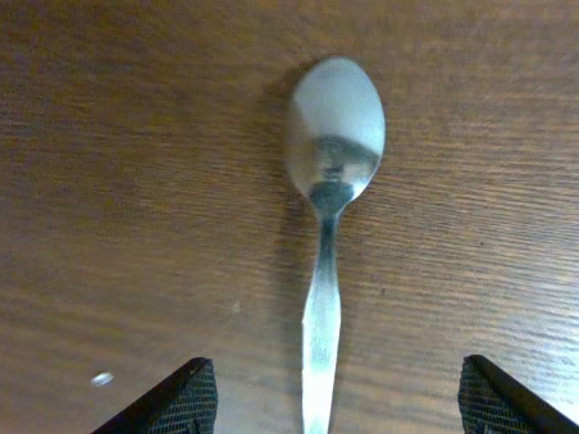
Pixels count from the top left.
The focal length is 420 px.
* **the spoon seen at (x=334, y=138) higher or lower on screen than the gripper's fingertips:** higher
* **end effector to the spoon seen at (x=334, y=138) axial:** 4.6 cm
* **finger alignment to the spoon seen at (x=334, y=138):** 0.1 cm to the left; 4.4 cm up
